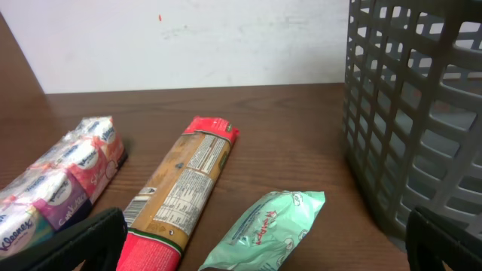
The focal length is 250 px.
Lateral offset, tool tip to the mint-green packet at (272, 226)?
2.8 cm to the right

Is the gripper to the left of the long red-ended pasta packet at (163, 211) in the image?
nope

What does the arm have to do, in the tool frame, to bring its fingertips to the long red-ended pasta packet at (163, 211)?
8.6 cm to the left, 11.9 cm down, 13.2 cm forward

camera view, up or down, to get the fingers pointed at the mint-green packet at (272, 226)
down

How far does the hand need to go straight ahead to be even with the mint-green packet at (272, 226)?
9.5 cm

